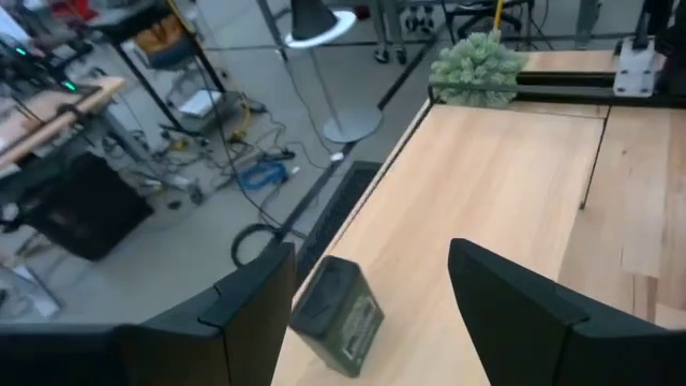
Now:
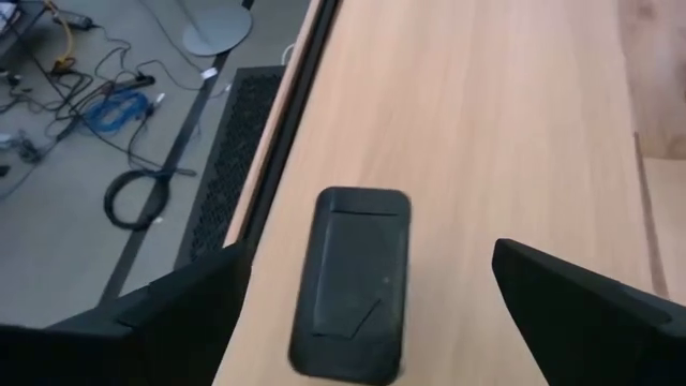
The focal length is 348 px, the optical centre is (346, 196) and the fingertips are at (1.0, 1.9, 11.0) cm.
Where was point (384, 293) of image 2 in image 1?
[331, 303]
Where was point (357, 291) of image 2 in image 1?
[321, 300]
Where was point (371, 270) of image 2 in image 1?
[330, 293]
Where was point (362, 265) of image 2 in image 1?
[327, 291]
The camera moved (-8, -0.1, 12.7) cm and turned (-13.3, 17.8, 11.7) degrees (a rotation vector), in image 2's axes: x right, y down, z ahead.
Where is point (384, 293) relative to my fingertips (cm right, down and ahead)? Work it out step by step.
Match in image 1: (331, 303)
Lens distortion: small
Corrected for the turn = (331, 303) rotated by (13.3, -17.8, -11.7) degrees = (236, 234)
Parallax in x = 236 - 384 = -148 px
Pixels from centre = 236 - 346 = -110 px
Depth = (focal length * move right - pixels from centre * move ahead) / parallax = (348 * (-8) - (-110) * 12.7) / (-148) = (-2784 - (-1397)) / (-148) = -1387 / (-148) = 9.4 cm
Right of the camera = (x - centre x) * depth / focal length = (384 - 346) * 9.4 / 348 = 1.0 cm
Down from the camera = (y - centre y) * depth / focal length = (293 - 196) * 9.4 / 348 = 2.6 cm
From the fingertips = (right, down, depth) - fingertips = (1.0, 2.6, 9.4) - (1.0, 1.9, 11.0) = (0.0, 0.7, -1.6) cm
Between the fingers? yes
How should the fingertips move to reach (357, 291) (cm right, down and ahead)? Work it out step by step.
Match in image 1: (321, 300)
Lens distortion: small
Corrected for the turn = (321, 300) rotated by (13.3, -17.8, -11.7) degrees = (225, 234)
Parallax in x = 225 - 357 = -132 px
Pixels from centre = 225 - 346 = -121 px
Depth = (focal length * move right - pixels from centre * move ahead) / parallax = (348 * (-8) - (-121) * 12.7) / (-132) = (-2784 - (-1536.7)) / (-132) = -1247.3 / (-132) = 9.4 cm
Right of the camera = (x - centre x) * depth / focal length = (357 - 346) * 9.4 / 348 = 0.3 cm
Down from the camera = (y - centre y) * depth / focal length = (291 - 196) * 9.4 / 348 = 2.6 cm
From the fingertips = (right, down, depth) - fingertips = (0.3, 2.6, 9.4) - (1.0, 1.9, 11.0) = (-0.7, 0.7, -1.6) cm
Between the fingers? yes
